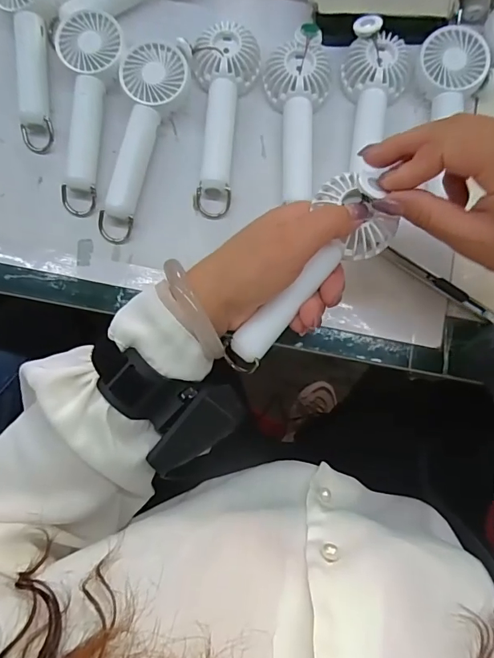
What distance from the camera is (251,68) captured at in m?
0.39

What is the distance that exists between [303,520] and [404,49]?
37.9cm

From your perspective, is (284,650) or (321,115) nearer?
(284,650)

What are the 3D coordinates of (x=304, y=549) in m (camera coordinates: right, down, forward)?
(0.031, 0.120, 0.243)

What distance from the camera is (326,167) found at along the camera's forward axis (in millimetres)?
387

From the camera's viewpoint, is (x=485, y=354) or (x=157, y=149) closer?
(x=485, y=354)

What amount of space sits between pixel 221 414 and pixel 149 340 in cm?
6.3

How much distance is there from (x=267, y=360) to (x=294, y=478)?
2.309 ft

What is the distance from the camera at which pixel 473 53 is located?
1.214 feet

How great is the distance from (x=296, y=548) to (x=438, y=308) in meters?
0.23

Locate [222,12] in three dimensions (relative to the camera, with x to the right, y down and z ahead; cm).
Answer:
(-2.3, -29.3, 41.5)

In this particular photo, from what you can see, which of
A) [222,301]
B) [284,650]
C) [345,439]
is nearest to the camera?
[284,650]

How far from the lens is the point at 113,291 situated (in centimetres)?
38.0

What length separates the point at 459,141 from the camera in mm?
231

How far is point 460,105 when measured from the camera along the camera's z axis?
376 mm

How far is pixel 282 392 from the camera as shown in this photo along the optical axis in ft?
3.39

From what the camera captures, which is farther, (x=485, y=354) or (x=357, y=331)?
(x=357, y=331)

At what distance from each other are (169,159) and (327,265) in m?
0.19

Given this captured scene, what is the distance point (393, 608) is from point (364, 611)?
0.048 ft

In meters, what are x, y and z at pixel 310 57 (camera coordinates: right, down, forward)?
(0.053, -0.226, 0.371)

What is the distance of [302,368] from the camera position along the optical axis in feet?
3.48

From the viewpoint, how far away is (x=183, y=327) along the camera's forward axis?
267 millimetres

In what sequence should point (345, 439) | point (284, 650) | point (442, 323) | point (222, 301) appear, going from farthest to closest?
point (345, 439)
point (442, 323)
point (222, 301)
point (284, 650)
